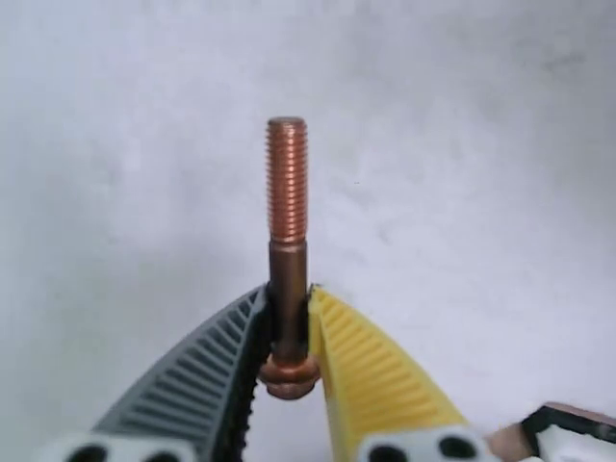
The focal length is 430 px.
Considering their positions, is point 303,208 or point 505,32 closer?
point 303,208

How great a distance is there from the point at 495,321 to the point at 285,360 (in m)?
0.11

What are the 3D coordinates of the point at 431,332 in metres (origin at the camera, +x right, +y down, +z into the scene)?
(0.055, 0.045, 0.195)

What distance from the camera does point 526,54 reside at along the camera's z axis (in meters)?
0.16

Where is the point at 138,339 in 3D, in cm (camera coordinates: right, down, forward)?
(-8.4, 5.3, 21.5)

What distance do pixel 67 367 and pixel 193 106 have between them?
0.15m

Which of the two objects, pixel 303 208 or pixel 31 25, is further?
pixel 31 25

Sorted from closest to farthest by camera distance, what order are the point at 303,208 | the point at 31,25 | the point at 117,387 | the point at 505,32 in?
the point at 303,208 → the point at 505,32 → the point at 31,25 → the point at 117,387

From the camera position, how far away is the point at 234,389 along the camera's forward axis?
0.09 meters

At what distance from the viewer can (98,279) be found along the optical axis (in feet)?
0.68

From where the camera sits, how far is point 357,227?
0.612ft

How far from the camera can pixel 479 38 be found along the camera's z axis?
0.16m

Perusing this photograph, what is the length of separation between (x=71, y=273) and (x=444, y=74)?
0.619ft

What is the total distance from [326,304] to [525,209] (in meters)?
0.10

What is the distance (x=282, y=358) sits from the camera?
12.4 cm

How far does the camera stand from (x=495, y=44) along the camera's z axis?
0.528 feet

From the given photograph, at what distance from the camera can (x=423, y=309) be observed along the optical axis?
0.19 metres

